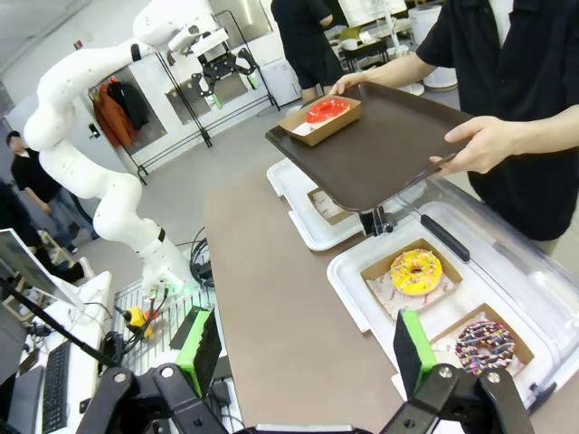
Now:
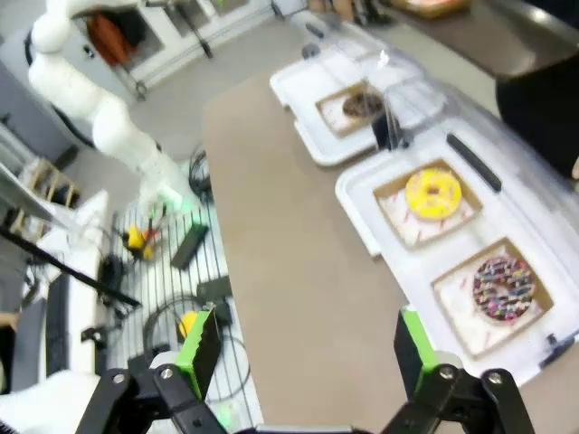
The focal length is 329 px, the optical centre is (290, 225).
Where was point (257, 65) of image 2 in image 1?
[254, 155]
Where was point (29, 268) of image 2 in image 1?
[28, 337]
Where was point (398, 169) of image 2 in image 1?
[383, 252]
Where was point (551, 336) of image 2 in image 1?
[533, 385]
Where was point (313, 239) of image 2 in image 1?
[307, 319]
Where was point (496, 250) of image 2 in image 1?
[476, 316]
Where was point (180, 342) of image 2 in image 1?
hidden
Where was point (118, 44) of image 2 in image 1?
[122, 126]
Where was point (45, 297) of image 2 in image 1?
[44, 366]
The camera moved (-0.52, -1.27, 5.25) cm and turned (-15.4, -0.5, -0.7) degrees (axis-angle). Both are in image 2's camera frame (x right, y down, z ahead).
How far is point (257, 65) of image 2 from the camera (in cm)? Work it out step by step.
In image 1: (254, 155)
Lens distortion: too large to triangulate
Estimated depth ≈ 280.2 cm
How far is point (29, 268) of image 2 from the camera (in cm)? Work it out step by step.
In image 1: (28, 337)
Lens distortion: too large to triangulate
Estimated depth ≈ 106.0 cm
